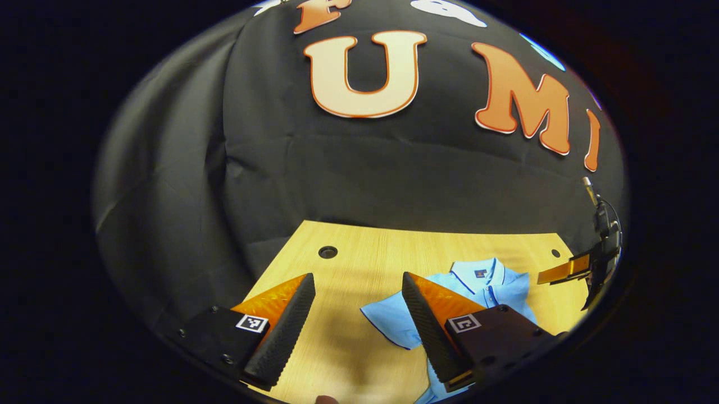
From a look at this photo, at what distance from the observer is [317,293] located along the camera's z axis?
35.6cm

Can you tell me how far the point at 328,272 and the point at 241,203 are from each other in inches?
14.86

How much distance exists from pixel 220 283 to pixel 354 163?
0.63 metres

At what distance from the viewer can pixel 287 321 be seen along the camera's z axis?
0.08m

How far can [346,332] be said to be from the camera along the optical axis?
0.872 feet

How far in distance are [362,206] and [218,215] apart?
0.46m

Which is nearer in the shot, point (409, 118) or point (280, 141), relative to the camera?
point (409, 118)

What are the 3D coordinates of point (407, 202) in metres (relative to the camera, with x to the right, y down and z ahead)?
(0.138, -0.016, 0.506)

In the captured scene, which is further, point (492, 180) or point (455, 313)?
point (492, 180)

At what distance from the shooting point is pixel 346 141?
1.468 ft

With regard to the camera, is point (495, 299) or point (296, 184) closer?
point (495, 299)

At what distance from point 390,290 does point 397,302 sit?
0.04m

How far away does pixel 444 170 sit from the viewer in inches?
16.34

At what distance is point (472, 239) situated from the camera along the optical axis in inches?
19.72

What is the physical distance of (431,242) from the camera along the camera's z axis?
1.667 ft

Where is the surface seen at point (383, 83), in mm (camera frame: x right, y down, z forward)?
(56, -329, 323)

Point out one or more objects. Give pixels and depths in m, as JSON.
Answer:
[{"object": "shirt", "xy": [488, 289], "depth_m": 0.309}, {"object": "table", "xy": [348, 342], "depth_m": 0.243}]

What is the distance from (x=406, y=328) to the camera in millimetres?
260
